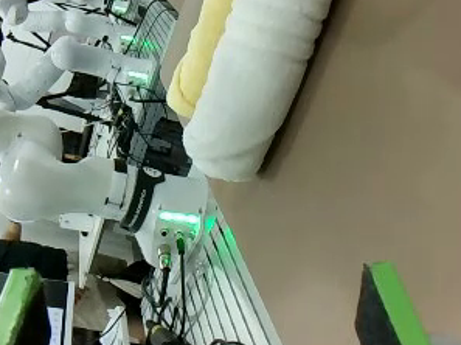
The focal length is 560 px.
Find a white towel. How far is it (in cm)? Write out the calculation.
Position in the image: (281, 5)
Edge pixels: (214, 54), (298, 86)
Apparent size = √((298 - 214)² + (86 - 54)²) = 90 px
Physical size ≈ 8.2 cm
Distance = focal length · physical size / apparent size = 560 · 8.2 / 90 = 51.0 cm
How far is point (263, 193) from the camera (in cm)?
52.9
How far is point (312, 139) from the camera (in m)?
0.470
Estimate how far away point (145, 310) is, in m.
1.248
